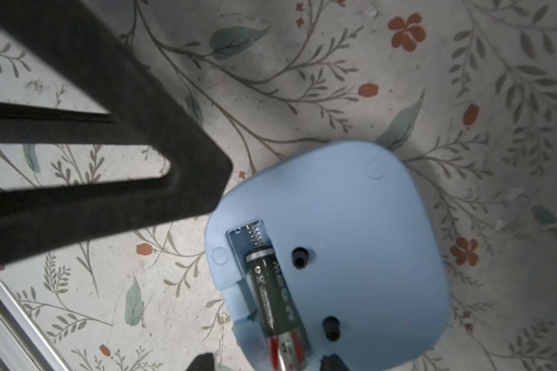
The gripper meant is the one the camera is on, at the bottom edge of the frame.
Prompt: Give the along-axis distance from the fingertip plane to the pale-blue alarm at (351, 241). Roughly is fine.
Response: Roughly 2 cm ahead of the tips.

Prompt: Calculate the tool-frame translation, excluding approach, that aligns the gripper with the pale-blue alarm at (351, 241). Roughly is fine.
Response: You'd move 3 cm right and 4 cm up.

